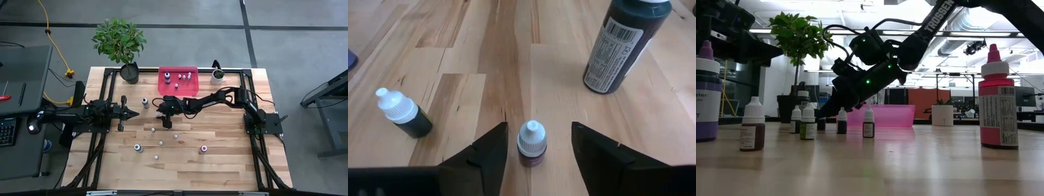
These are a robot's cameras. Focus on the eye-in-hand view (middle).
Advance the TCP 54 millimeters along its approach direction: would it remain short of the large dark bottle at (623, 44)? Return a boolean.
false
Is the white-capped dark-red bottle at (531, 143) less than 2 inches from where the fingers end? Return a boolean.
true
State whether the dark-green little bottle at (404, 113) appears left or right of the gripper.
Left, no doubt.
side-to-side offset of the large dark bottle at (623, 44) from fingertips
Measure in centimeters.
Maybe 5.6 centimeters to the right.
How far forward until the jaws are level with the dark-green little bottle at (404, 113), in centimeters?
Roughly 0.7 centimeters.
